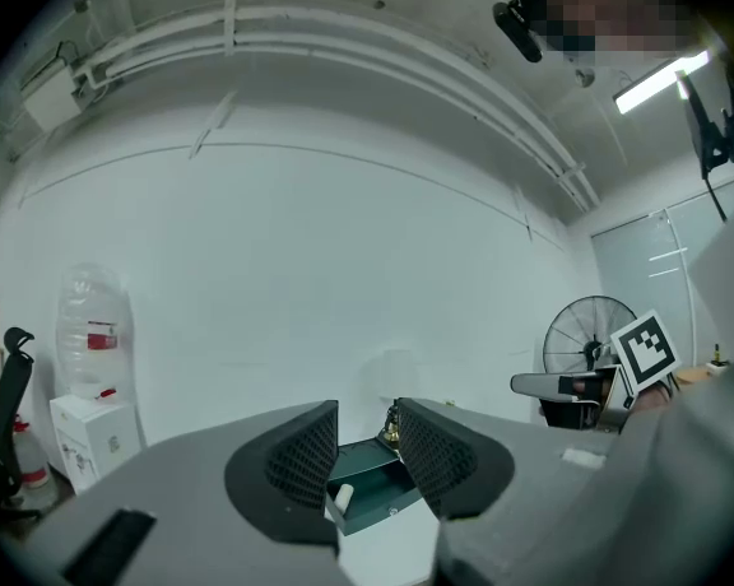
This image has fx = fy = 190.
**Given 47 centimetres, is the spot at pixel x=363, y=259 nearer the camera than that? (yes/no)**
No.

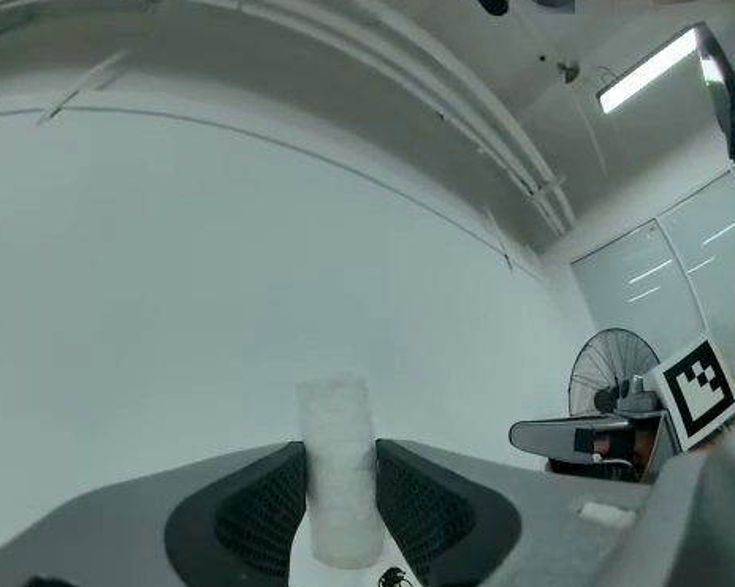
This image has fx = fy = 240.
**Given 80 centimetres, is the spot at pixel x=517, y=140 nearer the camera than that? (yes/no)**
No.

